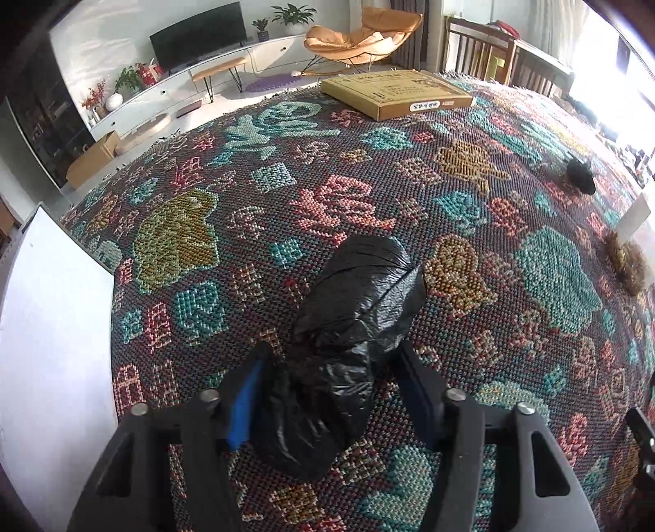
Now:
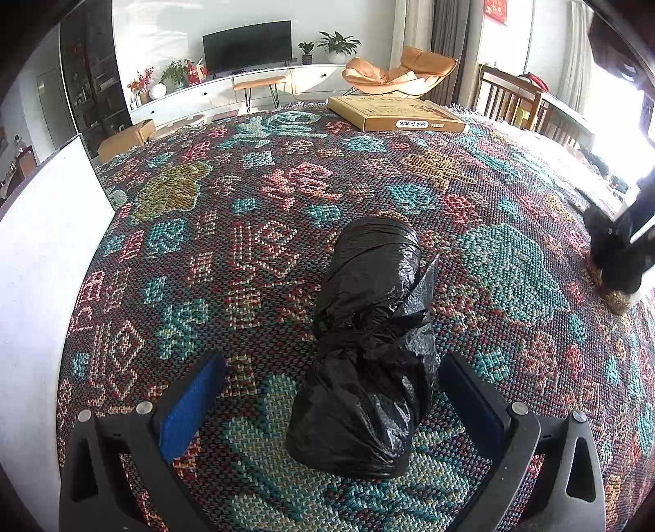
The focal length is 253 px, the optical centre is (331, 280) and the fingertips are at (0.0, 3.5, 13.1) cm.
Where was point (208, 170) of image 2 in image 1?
[213, 200]
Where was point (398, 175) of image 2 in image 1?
[439, 181]
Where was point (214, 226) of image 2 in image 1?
[261, 290]
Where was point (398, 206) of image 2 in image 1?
[454, 226]
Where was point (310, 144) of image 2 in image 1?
[326, 147]
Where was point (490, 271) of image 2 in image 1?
[545, 288]
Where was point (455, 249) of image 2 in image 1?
[516, 271]
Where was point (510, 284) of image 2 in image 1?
[560, 297]
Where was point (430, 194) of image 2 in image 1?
[477, 202]
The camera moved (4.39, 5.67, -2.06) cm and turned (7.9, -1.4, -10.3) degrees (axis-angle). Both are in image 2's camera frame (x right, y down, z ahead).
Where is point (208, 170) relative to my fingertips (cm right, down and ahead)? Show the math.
Match in image 1: (213, 200)
Lens distortion: too large to triangulate
Estimated depth ≈ 21.8 cm
Right of the camera ≈ -12.6 cm
Down from the camera ≈ -11.3 cm
Offset = (right, down, depth) - fingertips = (-12.6, -11.3, 21.8) - (0.0, 3.5, 13.1) = (-12.6, -14.8, 8.7) cm
Is that point where the fingertips would close? no
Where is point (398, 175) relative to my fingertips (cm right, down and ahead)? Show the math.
Match in image 1: (439, 181)
Lens distortion: large, but it has little effect on this depth
Corrected for the turn = (439, 181) rotated by (-7.9, 1.4, 10.3) degrees = (455, 239)
Shift in y = 239 - 175 = 64 px
Pixels from centre = 239 - 280 = -41 px
Depth = (focal length · move down - pixels from centre · move ahead) / shift = (253 · 5.67 - (-41) · (-2.06)) / 64 = (1434.51 - 84.46) / 64 = 1350.05 / 64 = 21.1 cm
Right of the camera ≈ 6.1 cm
Down from the camera ≈ -9.6 cm
Offset = (right, down, depth) - fingertips = (6.1, -9.6, 21.1) - (0.0, 3.5, 13.1) = (6.1, -13.1, 8.0) cm
Is that point where the fingertips would close? no
